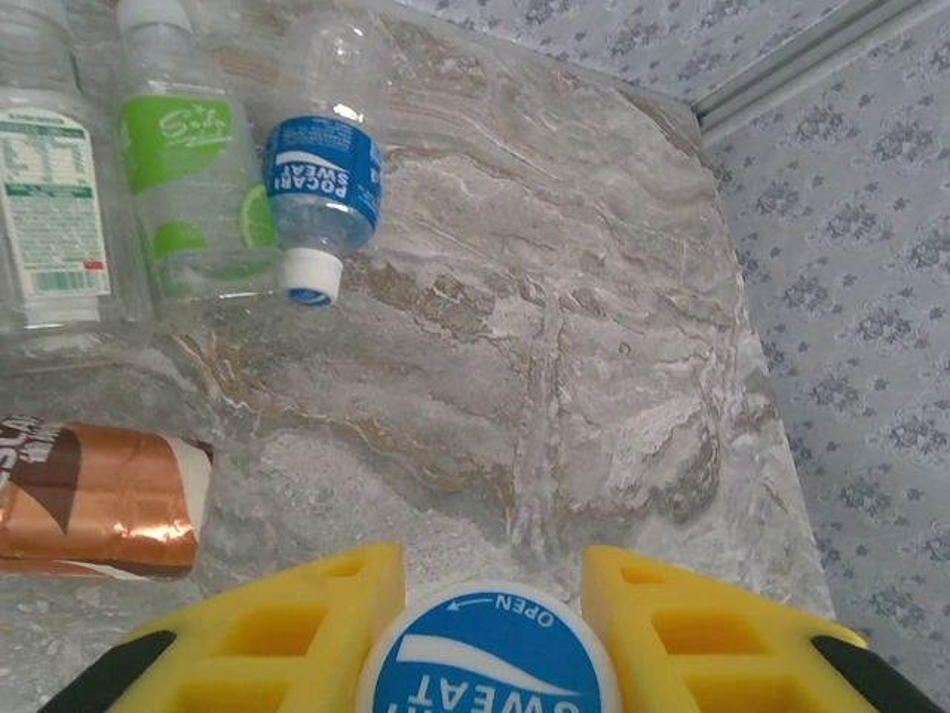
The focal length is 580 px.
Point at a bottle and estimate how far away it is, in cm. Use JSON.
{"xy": [324, 155], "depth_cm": 28.8}
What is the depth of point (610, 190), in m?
0.533
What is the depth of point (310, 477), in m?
0.310
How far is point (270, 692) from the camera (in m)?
0.056
